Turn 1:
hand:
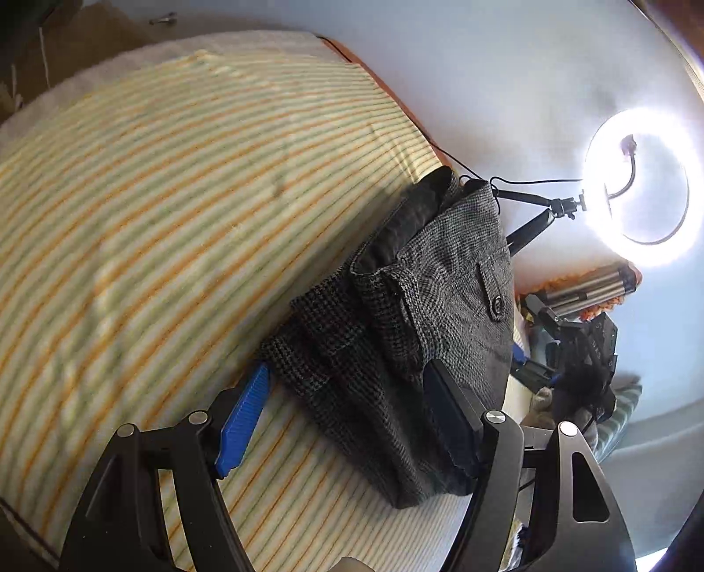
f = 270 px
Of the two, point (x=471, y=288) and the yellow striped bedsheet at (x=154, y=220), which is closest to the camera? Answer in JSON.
{"estimate": "yellow striped bedsheet at (x=154, y=220)"}
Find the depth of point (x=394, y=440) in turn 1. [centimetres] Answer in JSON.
{"estimate_cm": 11.6}
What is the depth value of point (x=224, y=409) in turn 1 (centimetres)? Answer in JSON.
{"estimate_cm": 7.8}
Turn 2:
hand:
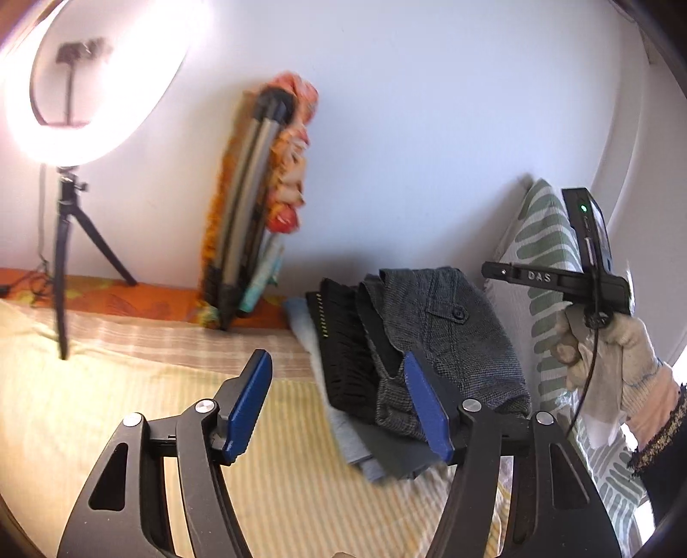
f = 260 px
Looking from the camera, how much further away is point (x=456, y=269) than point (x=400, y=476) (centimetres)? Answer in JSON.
{"estimate_cm": 17.7}
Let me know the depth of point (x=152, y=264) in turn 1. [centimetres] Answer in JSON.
{"estimate_cm": 9.2}
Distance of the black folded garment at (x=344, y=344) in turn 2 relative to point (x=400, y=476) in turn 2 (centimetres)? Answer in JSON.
{"estimate_cm": 15.2}
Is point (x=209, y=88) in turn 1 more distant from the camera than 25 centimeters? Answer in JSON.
{"estimate": false}
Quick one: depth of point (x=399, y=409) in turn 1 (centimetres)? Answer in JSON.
{"estimate_cm": 12.4}
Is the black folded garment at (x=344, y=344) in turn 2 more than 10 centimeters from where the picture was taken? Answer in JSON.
{"estimate": true}
